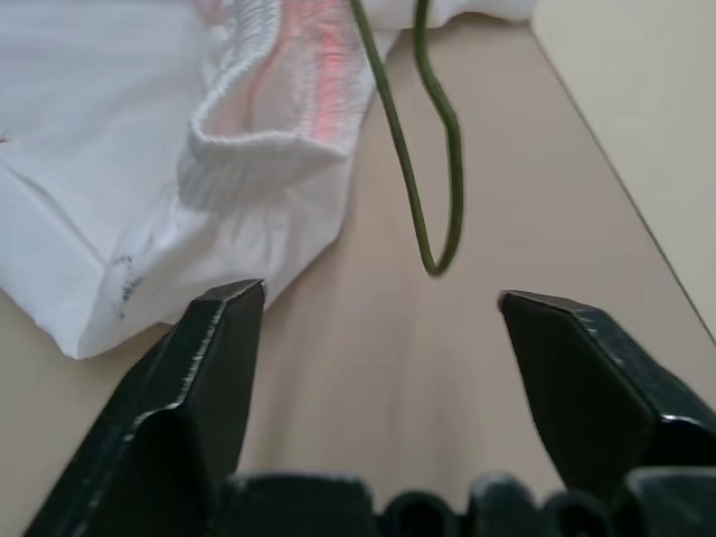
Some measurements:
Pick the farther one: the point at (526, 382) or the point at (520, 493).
The point at (526, 382).

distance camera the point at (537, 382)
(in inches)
3.3 inches.

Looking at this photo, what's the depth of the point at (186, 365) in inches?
2.4 inches.

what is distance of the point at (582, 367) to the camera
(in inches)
2.7 inches.

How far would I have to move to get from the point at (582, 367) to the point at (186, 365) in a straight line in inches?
2.3 inches.

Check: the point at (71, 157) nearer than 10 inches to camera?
Yes.

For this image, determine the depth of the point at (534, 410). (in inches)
3.4 inches.

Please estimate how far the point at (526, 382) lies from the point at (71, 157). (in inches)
8.6 inches.

